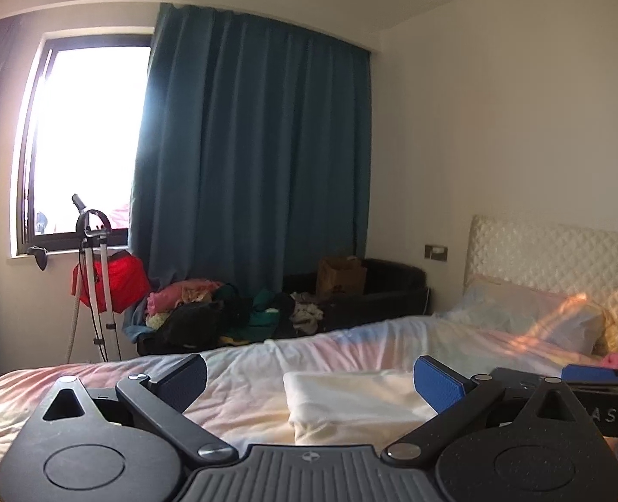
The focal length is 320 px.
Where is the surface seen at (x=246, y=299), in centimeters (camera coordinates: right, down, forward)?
(-31.3, 23.9, 158.0)

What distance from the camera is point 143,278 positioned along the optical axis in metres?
1.43

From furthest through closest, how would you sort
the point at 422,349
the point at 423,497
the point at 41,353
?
the point at 41,353 > the point at 422,349 > the point at 423,497

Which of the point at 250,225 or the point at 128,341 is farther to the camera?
the point at 250,225

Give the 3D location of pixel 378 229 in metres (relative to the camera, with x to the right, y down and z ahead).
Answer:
(0.475, -0.148, 2.163)

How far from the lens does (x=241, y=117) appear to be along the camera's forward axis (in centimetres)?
182.0

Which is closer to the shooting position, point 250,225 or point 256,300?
point 256,300

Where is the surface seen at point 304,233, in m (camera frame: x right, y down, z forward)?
(-0.028, -0.115, 2.093)

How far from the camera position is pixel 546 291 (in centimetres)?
107.2

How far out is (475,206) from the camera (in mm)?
1481

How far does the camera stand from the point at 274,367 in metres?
0.85

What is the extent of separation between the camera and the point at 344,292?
76.54 inches

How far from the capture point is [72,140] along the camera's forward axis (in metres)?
1.53

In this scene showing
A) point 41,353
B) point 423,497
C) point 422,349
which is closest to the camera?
point 423,497

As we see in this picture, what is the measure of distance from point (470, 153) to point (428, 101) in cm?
46.6

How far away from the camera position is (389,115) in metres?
2.01

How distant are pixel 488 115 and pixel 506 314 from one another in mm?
1011

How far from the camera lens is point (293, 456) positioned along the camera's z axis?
57mm

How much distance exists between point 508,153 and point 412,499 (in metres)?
1.66

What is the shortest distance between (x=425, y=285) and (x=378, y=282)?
0.31 m

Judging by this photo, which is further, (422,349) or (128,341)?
(128,341)

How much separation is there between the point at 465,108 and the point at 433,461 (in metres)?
1.86

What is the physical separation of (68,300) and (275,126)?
1.65m
